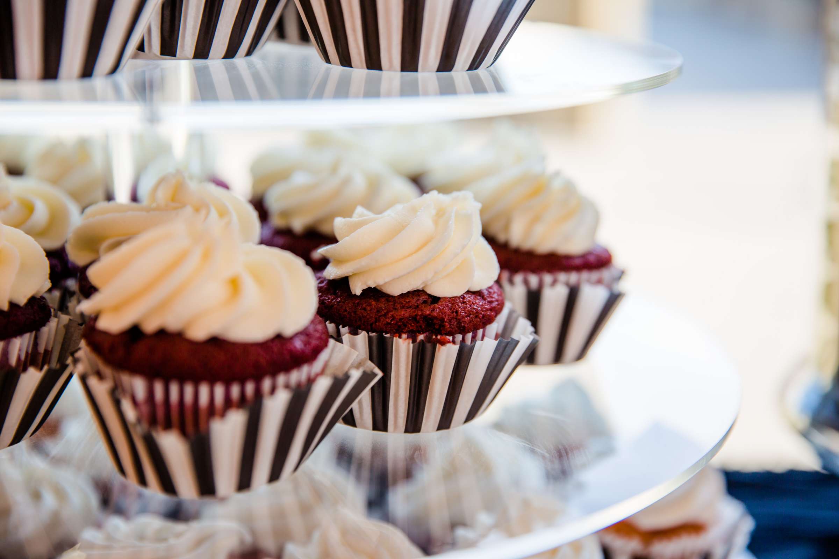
Work out how far the point at (720, 418) is from the camera's viewpoint. Measure in cm. Digits only.

39.8

Report the depth value at the blurred cupcake in background @ (550, 257). Measure in cm. Digits only.

46.4

Report the depth value at the cupcake @ (210, 358). Measure in cm. Digits only.

34.4

Distance of the cupcake liner @ (229, 434) from camera < 28 cm? (Y/N)

N

the depth at the white frosting swirl @ (201, 284)? Measure in cm. Digits only.

34.3

Need depth of the red cupcake crumb top @ (205, 353) from the camera. Measure in cm. Digits only.

34.5

Kindly provide the distance between the cupcake liner @ (229, 434) and the blurred cupcake in background @ (550, 257). Measure in cm. Digits only.

15.9

What depth would a depth sensor at the camera report for the point at (394, 471)? Measure in cm. Digits only.

38.4

